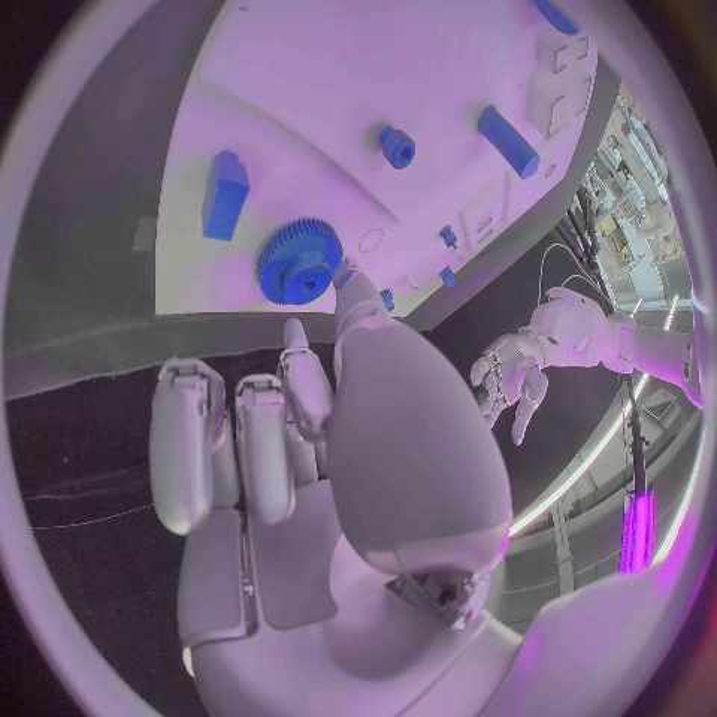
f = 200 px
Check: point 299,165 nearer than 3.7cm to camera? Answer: no
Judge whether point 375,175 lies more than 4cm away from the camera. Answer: yes
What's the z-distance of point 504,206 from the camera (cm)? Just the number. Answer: 18.9
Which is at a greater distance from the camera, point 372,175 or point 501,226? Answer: point 501,226
